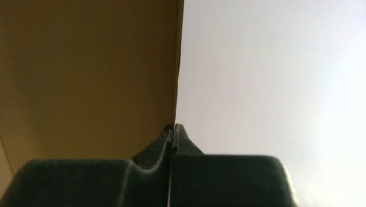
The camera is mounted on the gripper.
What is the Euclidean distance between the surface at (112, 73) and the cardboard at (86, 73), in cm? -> 2.5 cm.
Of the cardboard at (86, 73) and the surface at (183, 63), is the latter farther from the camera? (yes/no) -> Yes.
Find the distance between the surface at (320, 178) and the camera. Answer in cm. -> 70.7 cm.
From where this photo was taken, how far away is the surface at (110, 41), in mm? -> 164 mm.
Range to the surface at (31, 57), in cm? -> 17.2 cm.
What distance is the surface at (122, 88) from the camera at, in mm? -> 174 mm.
